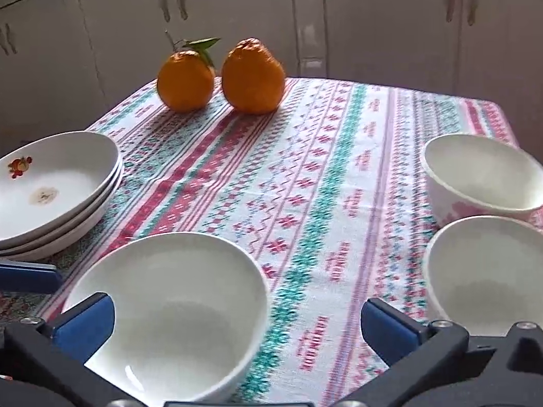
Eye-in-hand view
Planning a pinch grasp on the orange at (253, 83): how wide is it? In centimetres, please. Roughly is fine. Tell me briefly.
roughly 9 cm

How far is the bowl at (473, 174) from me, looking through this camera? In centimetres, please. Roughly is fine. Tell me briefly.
I'd estimate 29 cm.

